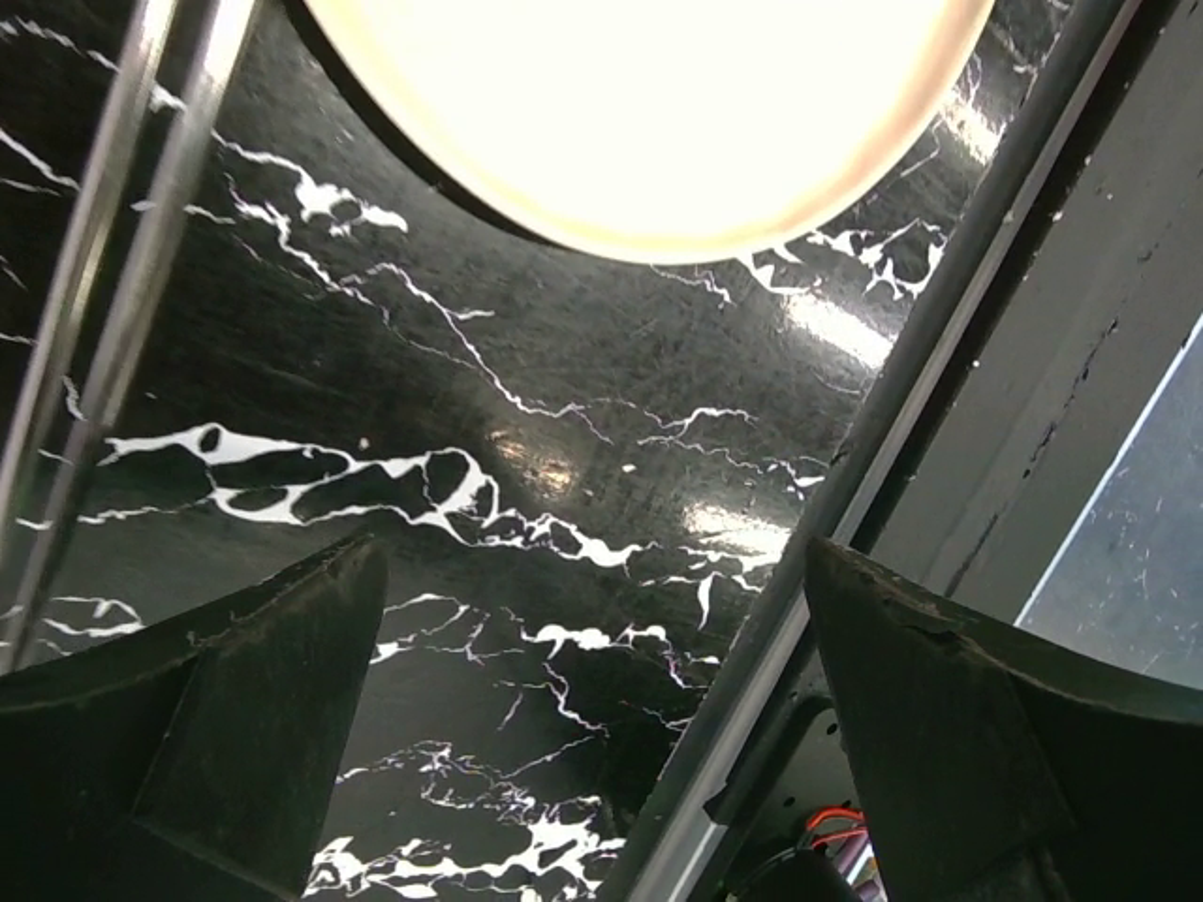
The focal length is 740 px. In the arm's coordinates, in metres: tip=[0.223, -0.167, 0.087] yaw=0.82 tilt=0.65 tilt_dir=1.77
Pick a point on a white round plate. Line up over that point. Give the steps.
White round plate: at (636, 130)
Where the gripper would land: (490, 438)
Gap right in the picture ≈ 0.039 m
Gap up in the picture ≈ 0.084 m
Picture right, in the arm's axes = (cos(yaw), sin(yaw)) = (cos(0.82), sin(0.82)) = (0.682, 0.731)
Picture up, in the arm's axes = (-sin(yaw), cos(yaw)) = (-0.731, 0.682)
Move = gap right × picture right + gap up × picture up = 0.039 × (0.682, 0.731) + 0.084 × (-0.731, 0.682) = (-0.035, 0.086) m
New position = tip + move = (0.223, -0.167) + (-0.035, 0.086) = (0.188, -0.081) m
Distance to move = √((-0.035)² + 0.086²) = 0.093 m
Lined up before the move (within 0.02 m)? 0.093 ≥ 0.02, so no
